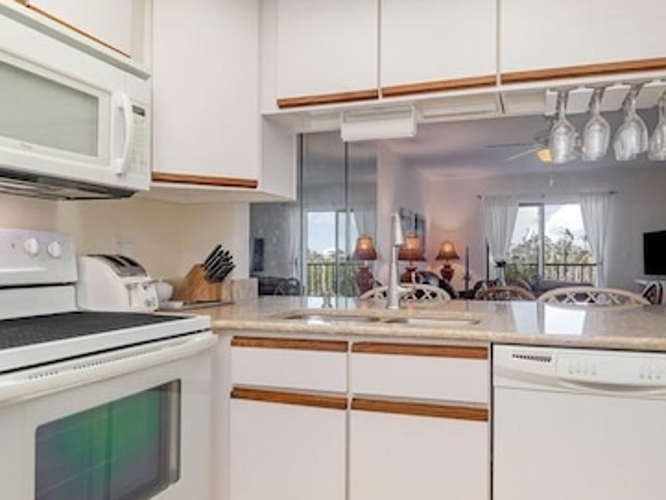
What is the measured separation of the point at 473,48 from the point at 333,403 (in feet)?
4.26

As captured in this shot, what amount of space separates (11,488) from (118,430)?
297 mm

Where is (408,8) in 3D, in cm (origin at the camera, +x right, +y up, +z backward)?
(29, 89, -191)

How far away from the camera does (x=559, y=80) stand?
1703mm

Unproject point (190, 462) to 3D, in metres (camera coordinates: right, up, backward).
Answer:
(-0.42, -0.64, -1.60)

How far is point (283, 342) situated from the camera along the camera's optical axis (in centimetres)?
170

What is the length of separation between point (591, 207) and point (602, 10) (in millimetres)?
6701

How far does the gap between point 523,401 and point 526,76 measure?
1071 millimetres

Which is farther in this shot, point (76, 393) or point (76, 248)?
point (76, 248)

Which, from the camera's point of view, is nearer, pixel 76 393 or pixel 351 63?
pixel 76 393

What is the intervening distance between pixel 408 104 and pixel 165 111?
3.01ft

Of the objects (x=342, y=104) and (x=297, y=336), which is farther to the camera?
(x=342, y=104)

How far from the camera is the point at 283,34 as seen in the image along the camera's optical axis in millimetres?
2117

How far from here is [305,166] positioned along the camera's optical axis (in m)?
5.61

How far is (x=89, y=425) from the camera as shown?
4.22 feet

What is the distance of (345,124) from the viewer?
84.4 inches

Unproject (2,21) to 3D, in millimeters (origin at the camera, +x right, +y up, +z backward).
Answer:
(-809, 565, -1361)

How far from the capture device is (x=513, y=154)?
638 cm

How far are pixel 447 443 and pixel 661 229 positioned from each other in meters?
7.28

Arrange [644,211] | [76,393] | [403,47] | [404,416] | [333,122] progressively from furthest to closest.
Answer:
1. [644,211]
2. [333,122]
3. [403,47]
4. [404,416]
5. [76,393]

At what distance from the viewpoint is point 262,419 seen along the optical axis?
5.63 feet

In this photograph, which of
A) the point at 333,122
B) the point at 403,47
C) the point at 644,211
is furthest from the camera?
the point at 644,211

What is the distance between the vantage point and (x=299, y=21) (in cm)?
209
